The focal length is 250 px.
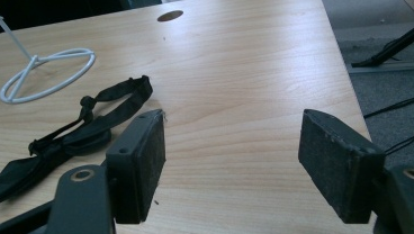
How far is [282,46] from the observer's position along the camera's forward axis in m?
0.269

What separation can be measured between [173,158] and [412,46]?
1543 millimetres

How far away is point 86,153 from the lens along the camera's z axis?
209 mm

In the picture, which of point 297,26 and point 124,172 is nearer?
point 124,172

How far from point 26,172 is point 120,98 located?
108mm

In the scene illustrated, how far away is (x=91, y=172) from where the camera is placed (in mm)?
68

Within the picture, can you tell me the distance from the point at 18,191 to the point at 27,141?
7.8 cm

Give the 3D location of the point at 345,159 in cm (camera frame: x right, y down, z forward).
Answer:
(4.1, 1.2, 7.0)

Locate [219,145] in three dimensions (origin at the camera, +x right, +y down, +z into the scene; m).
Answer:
(0.010, 0.022, 0.185)

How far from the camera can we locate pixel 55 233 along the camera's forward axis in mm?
50

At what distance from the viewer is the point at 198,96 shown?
0.780ft

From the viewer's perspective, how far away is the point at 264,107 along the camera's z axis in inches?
8.05

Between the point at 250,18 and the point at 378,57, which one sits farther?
the point at 378,57

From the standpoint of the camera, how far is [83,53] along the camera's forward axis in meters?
0.370

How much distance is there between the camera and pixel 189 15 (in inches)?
16.46

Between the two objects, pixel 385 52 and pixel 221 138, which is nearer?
pixel 221 138

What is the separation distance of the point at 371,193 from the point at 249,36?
0.267m

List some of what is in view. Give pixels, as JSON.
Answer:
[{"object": "strapped bow tie", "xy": [70, 134]}]
